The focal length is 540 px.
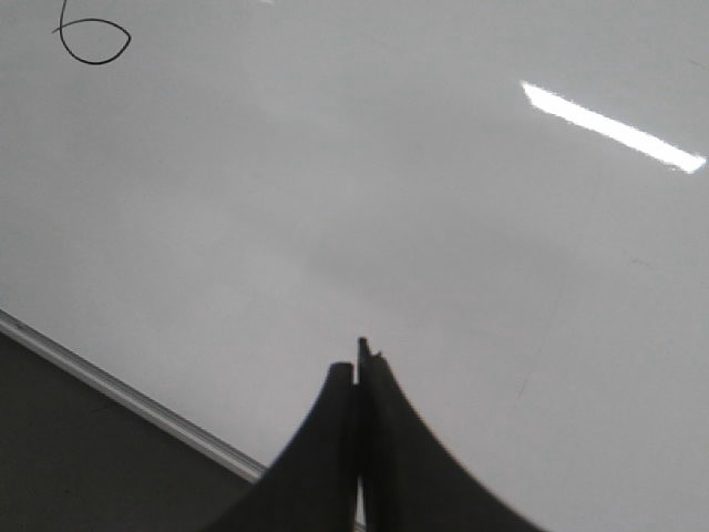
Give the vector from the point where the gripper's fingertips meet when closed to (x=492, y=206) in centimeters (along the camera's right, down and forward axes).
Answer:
(7.8, -5.9, 19.6)

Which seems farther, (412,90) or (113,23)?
(113,23)

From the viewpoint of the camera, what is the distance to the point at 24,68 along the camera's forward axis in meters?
0.39

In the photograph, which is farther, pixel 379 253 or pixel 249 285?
pixel 249 285

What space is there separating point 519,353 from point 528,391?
25mm

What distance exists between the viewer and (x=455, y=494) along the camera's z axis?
0.222 ft

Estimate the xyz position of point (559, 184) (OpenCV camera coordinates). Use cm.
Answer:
(11.4, -3.7, 29.9)

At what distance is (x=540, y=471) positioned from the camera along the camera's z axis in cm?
33.9

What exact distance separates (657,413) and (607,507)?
0.225ft

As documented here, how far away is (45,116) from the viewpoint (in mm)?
393

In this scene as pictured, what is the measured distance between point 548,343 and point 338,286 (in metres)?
0.13

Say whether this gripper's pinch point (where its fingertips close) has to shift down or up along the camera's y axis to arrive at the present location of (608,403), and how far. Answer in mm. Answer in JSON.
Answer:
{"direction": "down", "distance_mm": 55}

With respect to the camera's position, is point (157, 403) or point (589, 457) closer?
point (589, 457)

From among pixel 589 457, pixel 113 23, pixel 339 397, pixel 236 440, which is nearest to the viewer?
pixel 339 397

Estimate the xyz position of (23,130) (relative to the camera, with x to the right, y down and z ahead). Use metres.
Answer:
(-0.239, -0.090, 0.402)

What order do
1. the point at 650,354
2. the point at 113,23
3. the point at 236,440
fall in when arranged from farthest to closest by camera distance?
the point at 236,440, the point at 113,23, the point at 650,354

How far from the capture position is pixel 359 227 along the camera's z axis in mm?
339

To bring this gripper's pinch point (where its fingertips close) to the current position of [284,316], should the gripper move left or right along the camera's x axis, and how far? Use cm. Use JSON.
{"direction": "left", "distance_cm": 4.8}

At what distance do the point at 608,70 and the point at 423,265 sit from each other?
14.3 centimetres

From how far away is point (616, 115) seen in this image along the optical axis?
28.4 centimetres

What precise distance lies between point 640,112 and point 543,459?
208 millimetres

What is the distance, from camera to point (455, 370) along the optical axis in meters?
0.34

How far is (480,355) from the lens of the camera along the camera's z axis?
333mm

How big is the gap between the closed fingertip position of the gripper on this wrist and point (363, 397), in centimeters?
2.2

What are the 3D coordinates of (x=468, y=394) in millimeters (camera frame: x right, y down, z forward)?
(73, 88, 341)

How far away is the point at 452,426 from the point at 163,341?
0.22 m

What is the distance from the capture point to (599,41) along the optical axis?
0.28m
